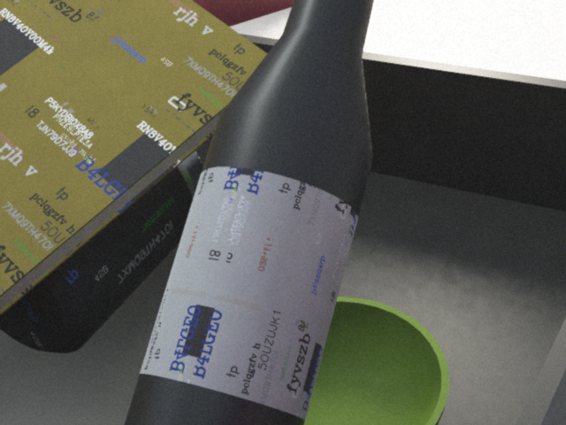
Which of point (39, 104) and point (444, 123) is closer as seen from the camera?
point (39, 104)

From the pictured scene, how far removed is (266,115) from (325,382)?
0.139 meters

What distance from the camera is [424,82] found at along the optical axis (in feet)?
1.652

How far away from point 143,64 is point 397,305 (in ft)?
0.536

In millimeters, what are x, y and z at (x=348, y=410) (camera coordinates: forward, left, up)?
(414, -27, -83)

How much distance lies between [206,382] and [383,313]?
12.6 centimetres

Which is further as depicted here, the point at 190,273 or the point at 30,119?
the point at 30,119

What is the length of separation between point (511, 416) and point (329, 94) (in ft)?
0.515

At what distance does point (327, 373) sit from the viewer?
0.432 m

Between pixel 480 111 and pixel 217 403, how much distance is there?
0.243 metres

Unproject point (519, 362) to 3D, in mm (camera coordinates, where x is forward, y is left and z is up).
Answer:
(428, -102, -65)

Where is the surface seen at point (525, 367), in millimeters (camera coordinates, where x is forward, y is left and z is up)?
(425, -104, -67)

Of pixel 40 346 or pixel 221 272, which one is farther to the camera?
pixel 40 346

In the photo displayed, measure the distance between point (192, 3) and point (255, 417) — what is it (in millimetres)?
230

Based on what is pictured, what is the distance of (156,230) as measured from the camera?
472mm

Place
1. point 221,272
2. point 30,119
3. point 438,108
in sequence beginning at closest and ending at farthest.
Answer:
1. point 221,272
2. point 30,119
3. point 438,108

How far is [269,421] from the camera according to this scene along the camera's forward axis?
0.322m

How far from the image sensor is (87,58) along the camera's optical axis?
18.18 inches

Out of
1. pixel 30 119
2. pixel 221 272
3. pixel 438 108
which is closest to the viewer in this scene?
pixel 221 272

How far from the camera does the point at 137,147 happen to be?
1.416ft

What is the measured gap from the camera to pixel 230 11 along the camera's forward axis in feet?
2.389

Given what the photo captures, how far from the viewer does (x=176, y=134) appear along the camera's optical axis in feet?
1.422

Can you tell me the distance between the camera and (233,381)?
31.9 cm
